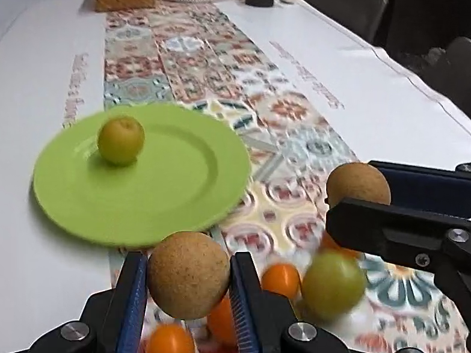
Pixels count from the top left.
depth from camera, the green plate at pixel (186,179) vs the brown round pear at pixel (186,266): farther
The way the green plate at pixel (186,179) must go, vertically in the frame, to land at the brown round pear at pixel (186,266) is down.
